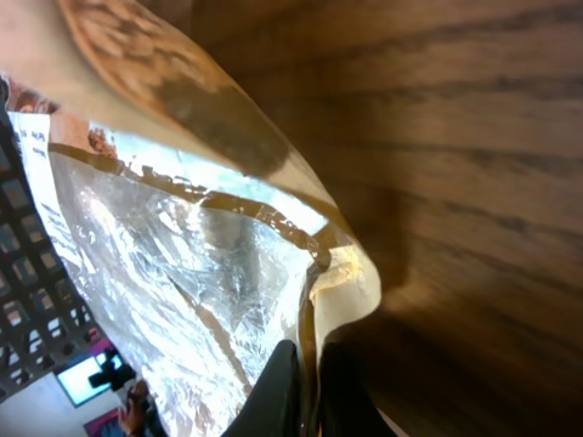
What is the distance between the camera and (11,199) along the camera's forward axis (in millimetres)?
389

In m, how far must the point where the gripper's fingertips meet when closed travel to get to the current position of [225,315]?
0.041

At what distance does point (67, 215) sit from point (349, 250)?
0.137 metres

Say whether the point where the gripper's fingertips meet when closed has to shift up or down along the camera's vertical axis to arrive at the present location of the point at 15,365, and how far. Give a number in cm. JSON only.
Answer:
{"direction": "down", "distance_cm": 11.4}

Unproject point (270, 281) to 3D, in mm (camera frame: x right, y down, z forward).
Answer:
(-5, 16, 103)

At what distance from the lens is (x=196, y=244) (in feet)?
0.385

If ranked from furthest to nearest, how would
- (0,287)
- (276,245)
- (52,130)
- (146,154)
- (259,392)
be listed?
(0,287) > (52,130) > (146,154) > (276,245) > (259,392)

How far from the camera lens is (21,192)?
1.293 ft

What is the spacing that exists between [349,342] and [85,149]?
0.360 ft

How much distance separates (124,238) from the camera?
143mm

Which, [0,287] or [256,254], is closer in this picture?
[256,254]

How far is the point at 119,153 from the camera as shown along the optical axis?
0.416ft

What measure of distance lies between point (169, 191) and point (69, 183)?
0.201ft

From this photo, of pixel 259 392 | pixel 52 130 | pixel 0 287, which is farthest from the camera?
pixel 0 287

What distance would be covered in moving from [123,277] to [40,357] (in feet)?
1.171

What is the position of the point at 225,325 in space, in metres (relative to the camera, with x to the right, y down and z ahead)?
(-0.021, 0.034, 0.127)

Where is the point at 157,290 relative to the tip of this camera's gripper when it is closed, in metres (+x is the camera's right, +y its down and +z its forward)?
(-0.055, -0.009, 0.051)

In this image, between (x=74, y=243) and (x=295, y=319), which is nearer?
(x=295, y=319)

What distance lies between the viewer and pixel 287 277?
9.7 cm

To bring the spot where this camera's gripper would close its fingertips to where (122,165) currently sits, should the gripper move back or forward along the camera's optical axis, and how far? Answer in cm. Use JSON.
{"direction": "forward", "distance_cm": 3.4}

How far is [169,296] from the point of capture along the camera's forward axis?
14.2 cm

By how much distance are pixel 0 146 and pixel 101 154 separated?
12.63 inches

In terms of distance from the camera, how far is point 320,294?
8.8cm

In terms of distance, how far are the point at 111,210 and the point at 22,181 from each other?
319mm

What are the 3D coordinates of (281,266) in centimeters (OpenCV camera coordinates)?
(-0.2, 1.2, 9.7)

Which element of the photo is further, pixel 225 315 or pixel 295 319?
pixel 225 315

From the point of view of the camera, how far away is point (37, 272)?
16.23 inches
